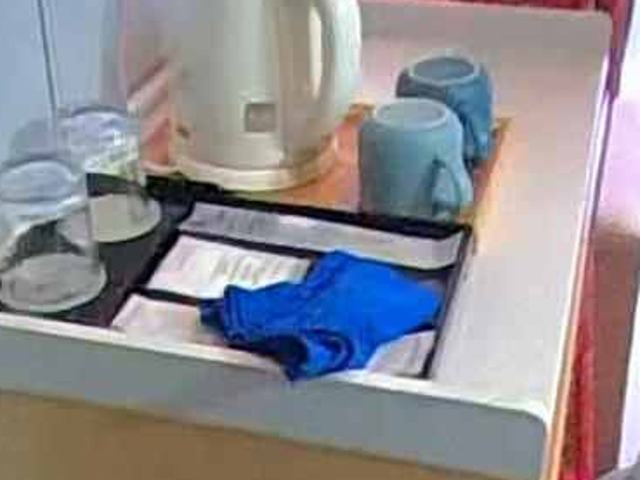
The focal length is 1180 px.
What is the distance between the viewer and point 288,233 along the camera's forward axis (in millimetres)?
823

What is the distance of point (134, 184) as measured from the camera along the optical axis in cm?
85.1

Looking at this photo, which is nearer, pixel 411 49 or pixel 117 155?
pixel 117 155

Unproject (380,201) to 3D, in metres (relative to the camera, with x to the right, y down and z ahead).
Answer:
(0.046, -0.029, 0.904)

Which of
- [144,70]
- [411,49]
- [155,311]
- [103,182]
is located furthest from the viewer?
[411,49]

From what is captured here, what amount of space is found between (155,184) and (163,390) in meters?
0.19

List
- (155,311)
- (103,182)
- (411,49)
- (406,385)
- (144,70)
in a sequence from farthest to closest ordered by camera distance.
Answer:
(411,49)
(144,70)
(103,182)
(155,311)
(406,385)

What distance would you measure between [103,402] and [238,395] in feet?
0.30

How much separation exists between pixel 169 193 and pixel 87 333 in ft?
0.60

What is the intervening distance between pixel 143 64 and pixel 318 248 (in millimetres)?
230

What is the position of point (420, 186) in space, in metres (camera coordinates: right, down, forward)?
(0.076, -0.041, 0.904)

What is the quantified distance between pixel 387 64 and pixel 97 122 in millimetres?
307

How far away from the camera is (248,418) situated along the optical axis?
2.308 feet

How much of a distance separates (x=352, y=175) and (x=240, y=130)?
0.429 feet

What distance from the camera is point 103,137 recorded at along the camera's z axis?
80.8cm

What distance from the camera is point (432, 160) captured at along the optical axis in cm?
87.9

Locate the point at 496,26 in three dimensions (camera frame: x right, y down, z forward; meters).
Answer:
(0.159, -0.193, 1.078)

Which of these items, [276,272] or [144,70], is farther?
[144,70]

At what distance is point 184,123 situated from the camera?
34.40 inches

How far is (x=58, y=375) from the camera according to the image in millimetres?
725

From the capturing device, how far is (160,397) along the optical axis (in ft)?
2.34

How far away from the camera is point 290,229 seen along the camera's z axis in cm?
82.5

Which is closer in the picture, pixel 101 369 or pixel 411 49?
pixel 101 369
